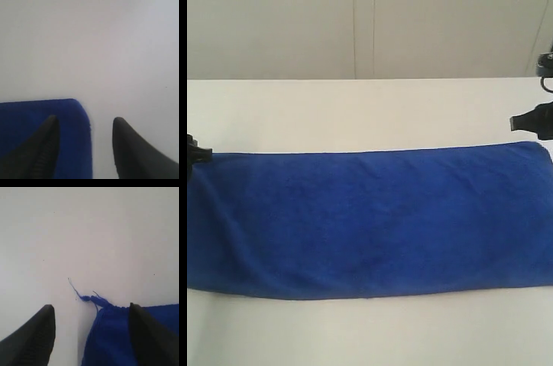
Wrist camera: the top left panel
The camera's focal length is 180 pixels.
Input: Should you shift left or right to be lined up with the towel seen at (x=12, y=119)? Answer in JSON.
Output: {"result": "left"}
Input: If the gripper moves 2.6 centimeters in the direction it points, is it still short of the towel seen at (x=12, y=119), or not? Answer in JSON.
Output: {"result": true}
